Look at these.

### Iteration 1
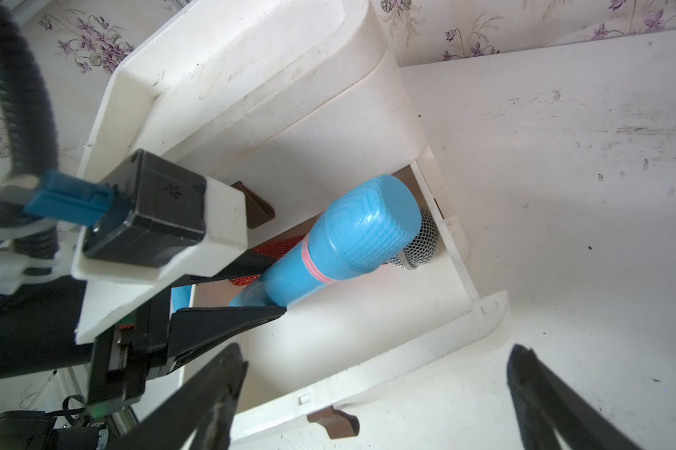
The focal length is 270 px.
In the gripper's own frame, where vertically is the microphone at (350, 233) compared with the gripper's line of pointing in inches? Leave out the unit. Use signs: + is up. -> 0.5
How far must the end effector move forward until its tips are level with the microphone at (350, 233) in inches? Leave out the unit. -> 2.2

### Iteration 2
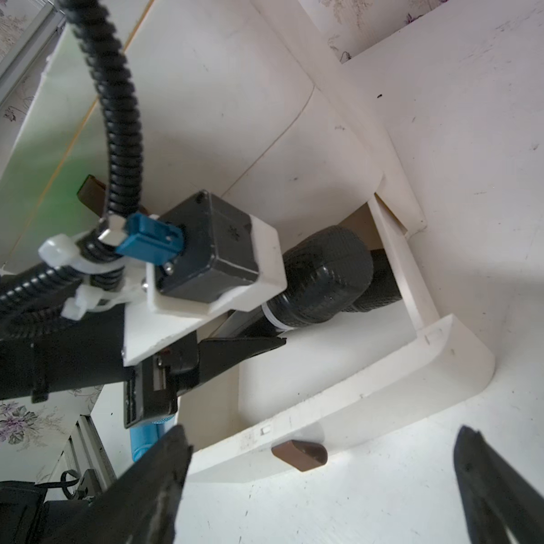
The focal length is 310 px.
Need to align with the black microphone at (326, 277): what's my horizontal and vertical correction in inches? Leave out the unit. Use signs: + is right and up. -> 0.2, 0.4
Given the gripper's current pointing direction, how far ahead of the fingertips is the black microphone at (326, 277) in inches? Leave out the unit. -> 3.3
